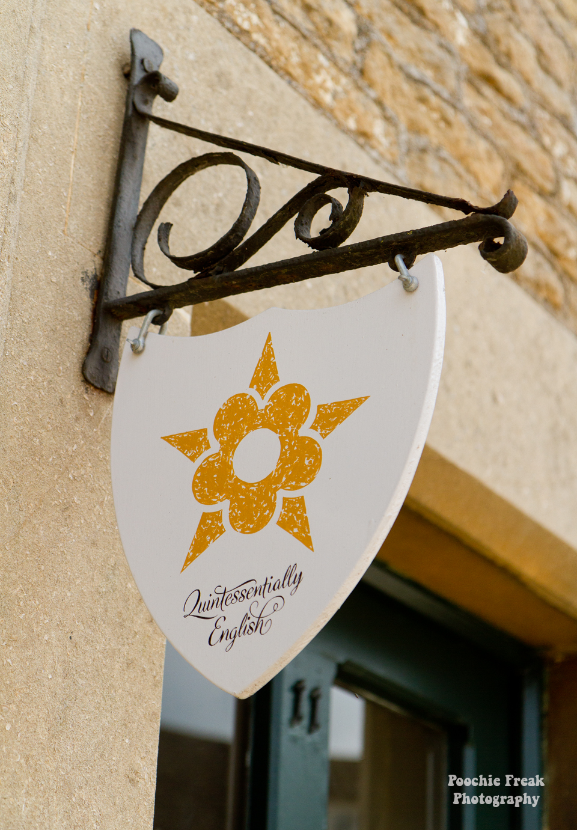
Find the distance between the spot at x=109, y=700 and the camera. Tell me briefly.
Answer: Looks like 6.4 feet.
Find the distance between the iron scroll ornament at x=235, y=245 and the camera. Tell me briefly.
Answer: Looks like 6.5 feet.
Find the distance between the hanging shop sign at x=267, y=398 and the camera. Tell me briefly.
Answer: Looks like 5.8 feet.
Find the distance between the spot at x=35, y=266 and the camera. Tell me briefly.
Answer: Looks like 6.6 feet.
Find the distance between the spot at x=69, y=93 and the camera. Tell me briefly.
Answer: Looks like 7.0 feet.
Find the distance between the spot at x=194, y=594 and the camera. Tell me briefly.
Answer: Looks like 5.6 feet.
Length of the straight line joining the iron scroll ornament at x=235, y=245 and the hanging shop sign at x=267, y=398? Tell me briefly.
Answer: About 1.0 feet.
